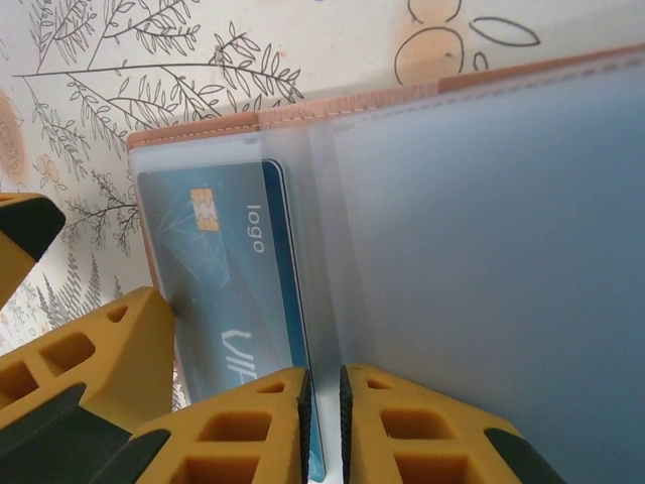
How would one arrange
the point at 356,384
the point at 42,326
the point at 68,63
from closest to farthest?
the point at 356,384 < the point at 68,63 < the point at 42,326

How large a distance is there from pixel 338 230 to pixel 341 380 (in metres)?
0.034

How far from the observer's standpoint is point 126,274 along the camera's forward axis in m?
0.159

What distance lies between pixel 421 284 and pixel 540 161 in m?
0.030

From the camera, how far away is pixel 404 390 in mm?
77

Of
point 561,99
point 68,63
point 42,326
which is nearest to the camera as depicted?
point 561,99

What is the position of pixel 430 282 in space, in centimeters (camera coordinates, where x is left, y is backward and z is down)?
(-2.1, -7.6, 0.8)

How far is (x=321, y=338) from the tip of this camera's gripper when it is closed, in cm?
1.1

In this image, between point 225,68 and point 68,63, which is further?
point 68,63

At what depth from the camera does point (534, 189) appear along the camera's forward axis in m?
0.063

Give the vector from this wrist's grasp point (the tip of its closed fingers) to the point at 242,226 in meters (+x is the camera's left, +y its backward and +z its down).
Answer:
(0.020, -0.002, -0.038)

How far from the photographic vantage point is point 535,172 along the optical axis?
6.3 centimetres

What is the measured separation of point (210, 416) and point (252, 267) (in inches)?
1.48

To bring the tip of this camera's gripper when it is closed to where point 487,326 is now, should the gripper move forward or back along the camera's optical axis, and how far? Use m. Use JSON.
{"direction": "back", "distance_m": 0.021}

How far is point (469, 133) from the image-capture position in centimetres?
6.7

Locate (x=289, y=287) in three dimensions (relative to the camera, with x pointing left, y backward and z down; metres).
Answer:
(0.008, -0.093, 0.011)

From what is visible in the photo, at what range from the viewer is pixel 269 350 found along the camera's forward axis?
0.336 ft

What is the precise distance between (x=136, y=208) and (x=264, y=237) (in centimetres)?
7.3

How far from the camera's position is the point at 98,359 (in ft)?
0.300

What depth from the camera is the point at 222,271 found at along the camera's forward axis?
104 mm

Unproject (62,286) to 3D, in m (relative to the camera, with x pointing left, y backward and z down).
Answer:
(0.135, -0.203, 0.024)

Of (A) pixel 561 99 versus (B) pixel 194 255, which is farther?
(B) pixel 194 255

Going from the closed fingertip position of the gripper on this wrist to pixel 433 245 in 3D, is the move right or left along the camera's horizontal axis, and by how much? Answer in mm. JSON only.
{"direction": "right", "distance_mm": 20}

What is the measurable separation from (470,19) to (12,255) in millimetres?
180

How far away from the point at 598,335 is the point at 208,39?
0.345ft

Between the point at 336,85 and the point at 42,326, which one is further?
the point at 42,326

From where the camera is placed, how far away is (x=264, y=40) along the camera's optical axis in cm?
9.0
